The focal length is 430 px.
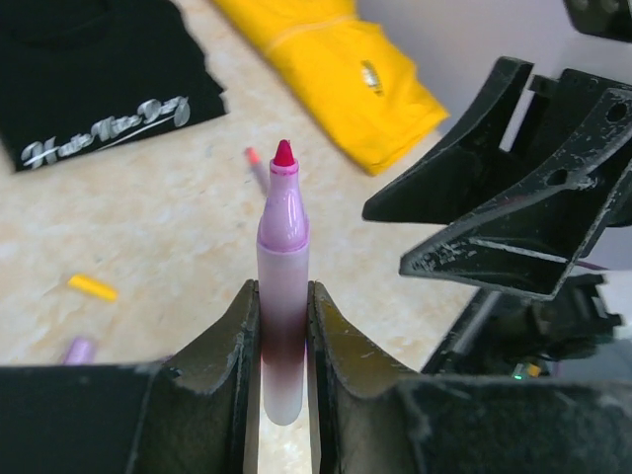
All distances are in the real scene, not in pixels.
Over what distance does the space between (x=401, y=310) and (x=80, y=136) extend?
41.3cm

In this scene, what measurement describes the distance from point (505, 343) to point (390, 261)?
180 mm

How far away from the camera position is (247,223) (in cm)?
48.6

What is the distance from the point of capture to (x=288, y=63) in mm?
605

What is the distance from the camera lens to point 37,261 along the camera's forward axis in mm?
359

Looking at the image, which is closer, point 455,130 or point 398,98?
point 455,130

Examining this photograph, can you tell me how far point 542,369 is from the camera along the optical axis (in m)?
0.582

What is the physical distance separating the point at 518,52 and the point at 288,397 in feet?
2.371

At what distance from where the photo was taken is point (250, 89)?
587 mm

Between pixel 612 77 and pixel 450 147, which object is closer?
pixel 612 77

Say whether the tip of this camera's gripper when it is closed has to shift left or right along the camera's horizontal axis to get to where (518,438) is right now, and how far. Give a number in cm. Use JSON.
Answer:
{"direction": "right", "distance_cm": 2.6}

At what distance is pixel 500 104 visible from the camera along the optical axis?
0.802ft

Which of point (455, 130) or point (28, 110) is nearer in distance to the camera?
point (455, 130)

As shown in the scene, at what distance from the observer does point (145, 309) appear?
15.26 inches

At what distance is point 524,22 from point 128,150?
2.005ft

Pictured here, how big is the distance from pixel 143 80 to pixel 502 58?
1.236 feet

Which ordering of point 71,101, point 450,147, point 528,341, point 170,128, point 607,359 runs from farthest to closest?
point 607,359 → point 528,341 → point 170,128 → point 71,101 → point 450,147

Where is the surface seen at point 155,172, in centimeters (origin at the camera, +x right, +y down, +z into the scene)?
(-17.7, -7.1, 45.7)

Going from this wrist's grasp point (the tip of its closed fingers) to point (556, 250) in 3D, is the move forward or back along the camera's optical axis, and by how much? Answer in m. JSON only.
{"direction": "forward", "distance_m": 0.065}

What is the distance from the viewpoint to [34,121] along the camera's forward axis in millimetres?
387

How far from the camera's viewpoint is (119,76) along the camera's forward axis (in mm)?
453

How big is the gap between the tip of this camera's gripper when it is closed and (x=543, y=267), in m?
0.141

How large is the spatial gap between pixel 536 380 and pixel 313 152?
22.45 inches

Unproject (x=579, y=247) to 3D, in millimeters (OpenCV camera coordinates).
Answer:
(122, 5, 206)

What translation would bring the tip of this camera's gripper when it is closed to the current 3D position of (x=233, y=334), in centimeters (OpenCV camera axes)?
(-0.8, 0.3, -5.4)

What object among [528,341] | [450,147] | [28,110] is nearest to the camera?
[450,147]

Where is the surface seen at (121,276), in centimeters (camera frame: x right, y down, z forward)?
(-18.3, 3.8, 39.0)
